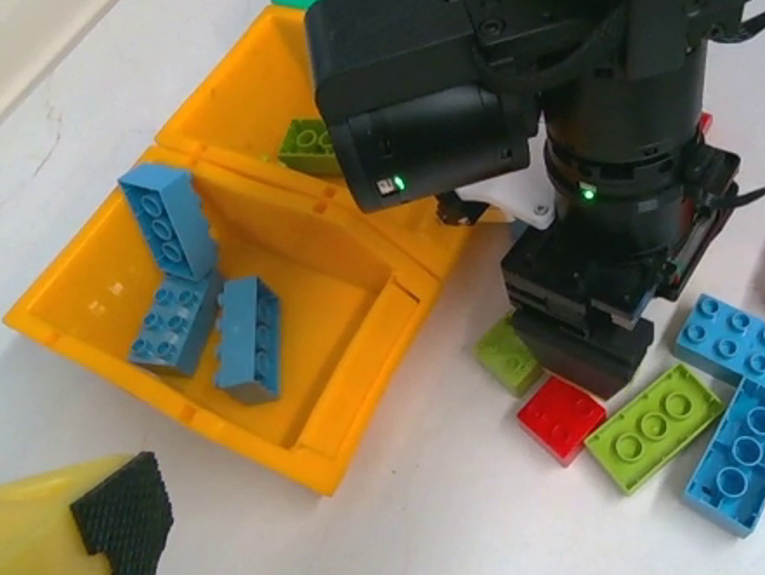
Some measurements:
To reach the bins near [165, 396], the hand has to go left.
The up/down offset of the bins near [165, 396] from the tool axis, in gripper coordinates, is 125 mm down.
